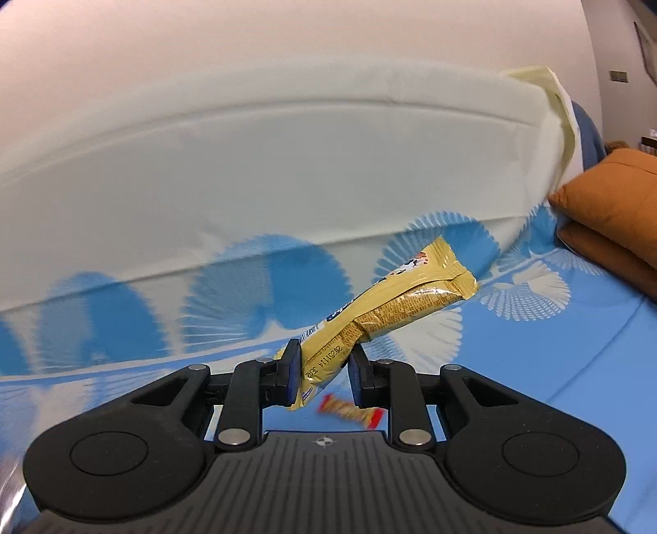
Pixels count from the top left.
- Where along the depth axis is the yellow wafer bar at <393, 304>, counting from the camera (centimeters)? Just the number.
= 12.3
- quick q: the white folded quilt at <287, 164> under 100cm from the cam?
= Yes.
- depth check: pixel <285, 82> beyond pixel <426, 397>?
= Yes.
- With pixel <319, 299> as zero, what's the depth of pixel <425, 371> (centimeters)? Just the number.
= -10.9
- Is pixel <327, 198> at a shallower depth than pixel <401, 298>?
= No.
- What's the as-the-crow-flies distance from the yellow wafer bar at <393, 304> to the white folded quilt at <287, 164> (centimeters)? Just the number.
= 35.3
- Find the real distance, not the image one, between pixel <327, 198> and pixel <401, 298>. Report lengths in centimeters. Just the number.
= 34.5
